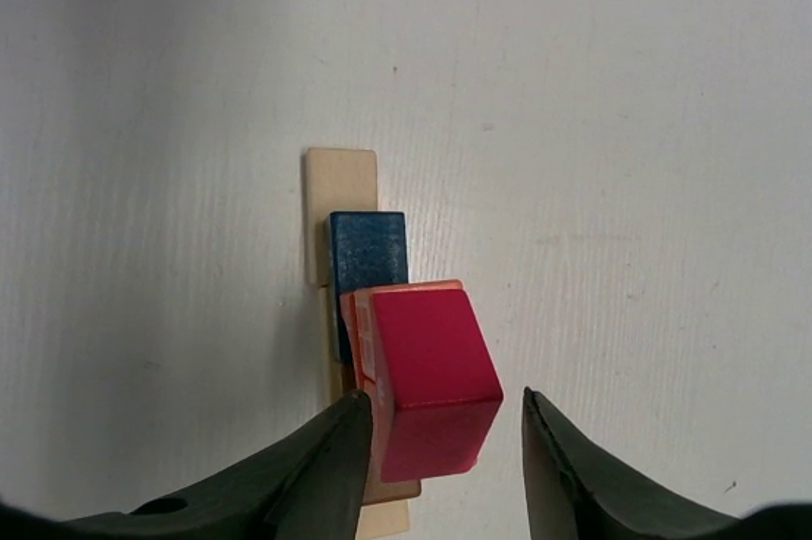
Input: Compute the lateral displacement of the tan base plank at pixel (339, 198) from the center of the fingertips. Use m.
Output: I need to move sideways to line up with the tan base plank at pixel (339, 198), and the move is 0.052m left.
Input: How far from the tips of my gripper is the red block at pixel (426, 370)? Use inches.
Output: From the fingertips, the distance to the red block at pixel (426, 370) comes to 0.5in.
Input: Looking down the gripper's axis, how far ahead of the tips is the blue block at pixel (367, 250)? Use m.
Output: Measured along the approach axis, the fingertips are short of the blue block at pixel (367, 250) by 0.090m.
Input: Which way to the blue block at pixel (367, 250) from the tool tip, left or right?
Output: To center on the blue block at pixel (367, 250), the arm must translate left.
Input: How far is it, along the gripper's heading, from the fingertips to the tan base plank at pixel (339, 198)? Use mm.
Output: The along-axis distance from the fingertips to the tan base plank at pixel (339, 198) works out to 125mm.
